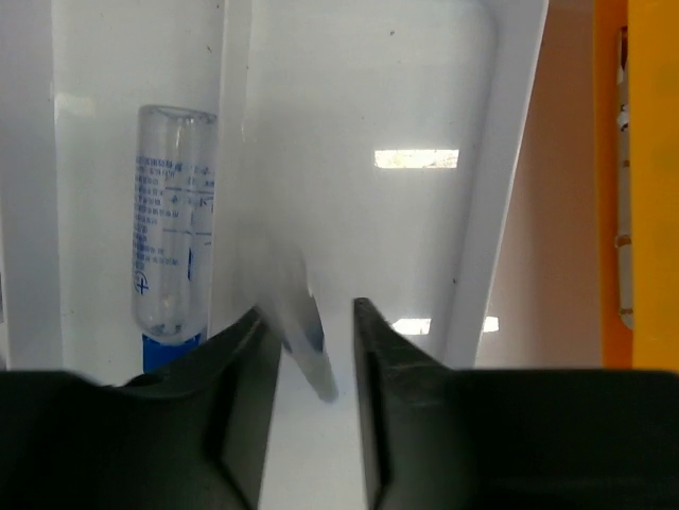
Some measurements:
The blue cap located at (154, 353) - right of the hand or not? Yes or no?
No

